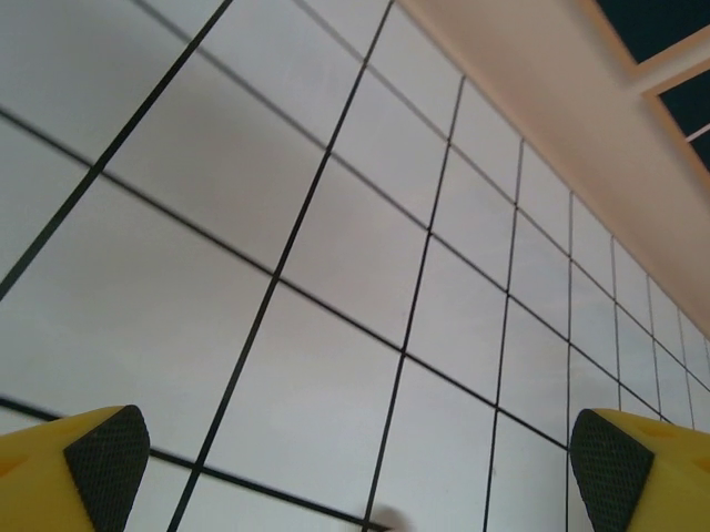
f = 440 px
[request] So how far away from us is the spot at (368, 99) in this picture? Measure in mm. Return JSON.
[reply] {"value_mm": 333}
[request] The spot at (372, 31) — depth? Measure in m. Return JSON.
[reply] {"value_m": 0.361}
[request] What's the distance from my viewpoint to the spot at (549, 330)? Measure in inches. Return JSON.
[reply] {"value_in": 15.9}
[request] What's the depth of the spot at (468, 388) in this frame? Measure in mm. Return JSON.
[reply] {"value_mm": 314}
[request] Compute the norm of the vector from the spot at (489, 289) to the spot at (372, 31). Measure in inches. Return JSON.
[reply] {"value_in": 9.3}
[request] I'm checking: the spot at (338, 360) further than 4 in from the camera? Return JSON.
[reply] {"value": true}
